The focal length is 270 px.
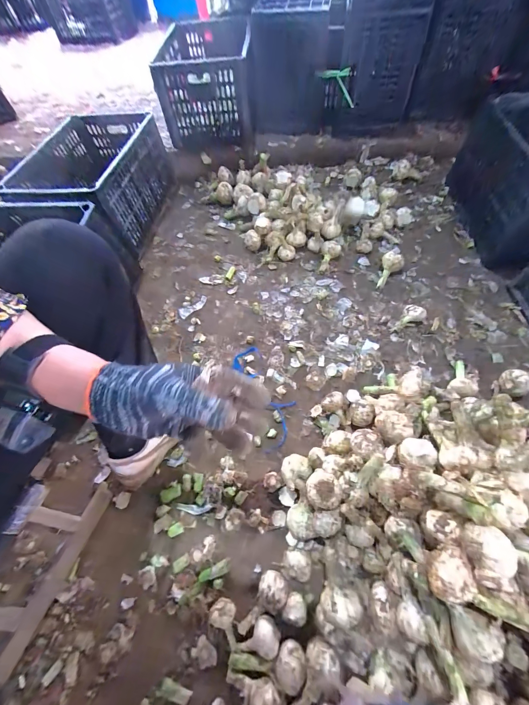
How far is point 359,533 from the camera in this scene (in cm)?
43.6

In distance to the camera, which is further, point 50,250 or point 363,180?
point 363,180

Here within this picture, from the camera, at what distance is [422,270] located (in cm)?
77.9

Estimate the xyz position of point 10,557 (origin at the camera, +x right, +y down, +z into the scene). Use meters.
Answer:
(-0.480, 0.388, 0.515)

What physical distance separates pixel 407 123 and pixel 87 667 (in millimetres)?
1533

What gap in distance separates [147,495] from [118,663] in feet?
0.791

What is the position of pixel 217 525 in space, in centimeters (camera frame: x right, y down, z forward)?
(-9.0, 33.4, 52.4)

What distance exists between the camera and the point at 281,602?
43.2cm

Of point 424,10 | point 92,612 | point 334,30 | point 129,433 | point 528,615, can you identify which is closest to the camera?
point 129,433

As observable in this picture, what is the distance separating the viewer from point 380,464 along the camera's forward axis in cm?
45.2

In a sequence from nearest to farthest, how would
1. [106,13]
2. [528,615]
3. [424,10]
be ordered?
[528,615], [424,10], [106,13]

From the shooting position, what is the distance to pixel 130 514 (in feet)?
1.781

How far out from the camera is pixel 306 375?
656 mm

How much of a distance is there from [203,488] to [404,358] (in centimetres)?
54.0

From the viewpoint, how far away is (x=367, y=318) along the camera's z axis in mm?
711

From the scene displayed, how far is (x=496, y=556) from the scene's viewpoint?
11.85 inches

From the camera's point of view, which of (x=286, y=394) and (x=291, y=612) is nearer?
(x=291, y=612)

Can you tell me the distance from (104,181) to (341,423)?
822mm

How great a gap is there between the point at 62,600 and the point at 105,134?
1.270 meters

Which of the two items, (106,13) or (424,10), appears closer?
(424,10)

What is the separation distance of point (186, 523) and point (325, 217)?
860 mm

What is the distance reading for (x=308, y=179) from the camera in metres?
1.020

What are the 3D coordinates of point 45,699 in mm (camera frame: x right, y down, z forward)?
(-338, 535, 420)
